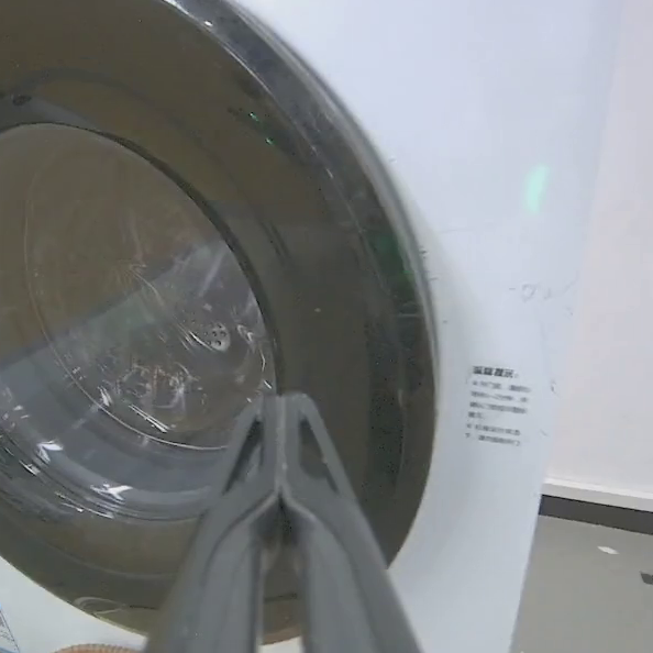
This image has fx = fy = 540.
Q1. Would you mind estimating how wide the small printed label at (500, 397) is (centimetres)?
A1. About 3.0 centimetres, judging by the image.

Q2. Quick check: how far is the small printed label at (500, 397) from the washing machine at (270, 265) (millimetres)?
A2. That's roughly 142 millimetres.

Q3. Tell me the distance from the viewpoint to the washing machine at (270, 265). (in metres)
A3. 0.268 metres from the camera.

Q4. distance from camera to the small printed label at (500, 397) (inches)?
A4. 11.4 inches.

